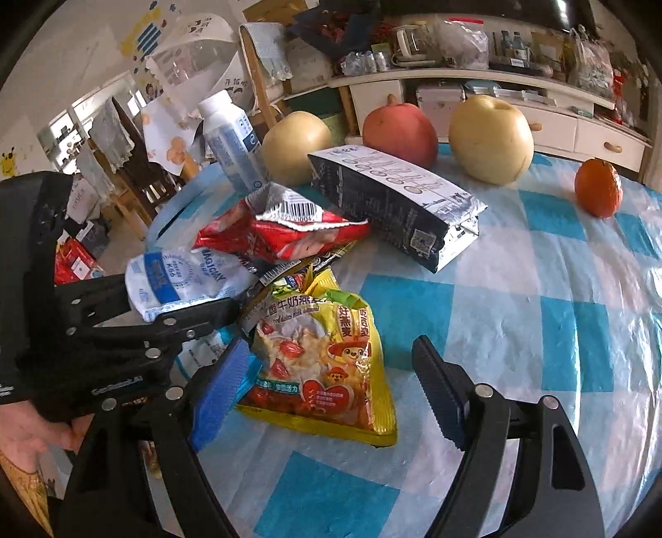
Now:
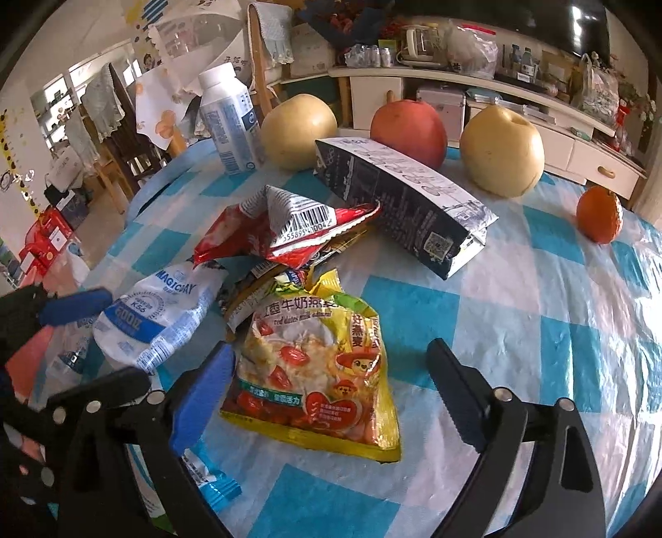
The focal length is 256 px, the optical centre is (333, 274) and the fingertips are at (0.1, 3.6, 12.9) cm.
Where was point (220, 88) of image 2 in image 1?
[219, 115]
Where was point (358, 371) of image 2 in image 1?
[347, 358]
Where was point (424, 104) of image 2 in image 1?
[411, 105]
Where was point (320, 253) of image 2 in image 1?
[321, 258]
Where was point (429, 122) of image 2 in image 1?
[415, 122]
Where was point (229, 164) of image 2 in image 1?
[237, 185]
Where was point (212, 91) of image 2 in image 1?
[212, 119]
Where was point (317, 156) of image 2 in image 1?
[312, 169]
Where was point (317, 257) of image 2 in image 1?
[319, 263]
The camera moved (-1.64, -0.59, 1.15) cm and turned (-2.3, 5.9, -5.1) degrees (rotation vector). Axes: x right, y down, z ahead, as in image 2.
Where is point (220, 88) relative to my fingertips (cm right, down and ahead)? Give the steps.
In image 1: (219, 115)
Lens distortion: too large to triangulate
Depth: about 19.0 cm
Right of the camera: about -11.5 cm
Down from the camera: about -18.9 cm
Offset = (right, down, depth) - fingertips = (-11.5, -18.9, 19.0) - (0.1, 3.6, 12.9) = (-11.6, -22.5, 6.1) cm
Would closing now pinch that exact spot? no
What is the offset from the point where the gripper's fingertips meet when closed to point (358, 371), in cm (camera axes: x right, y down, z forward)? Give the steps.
In image 1: (347, 358)
Lens distortion: small
Corrected for the turn = (347, 358) rotated by (2.3, -5.9, 5.1) degrees = (314, 347)
Shift in x = 314 - 358 = -44 px
Pixels from centre = 314 - 333 = -19 px
Depth = (focal length * move right - pixels from centre * move ahead) / shift = (256 * (-1.64) - (-19) * 1.15) / (-44) = (-419.84 - (-21.85)) / (-44) = -397.99 / (-44) = 9.0 cm
Right of the camera: about 0.9 cm
Down from the camera: about 3.6 cm
Offset = (right, down, depth) - fingertips = (0.9, 3.6, 9.0) - (0.1, 3.6, 12.9) = (0.8, 0.0, -3.9) cm
Would closing now pinch that exact spot? maybe
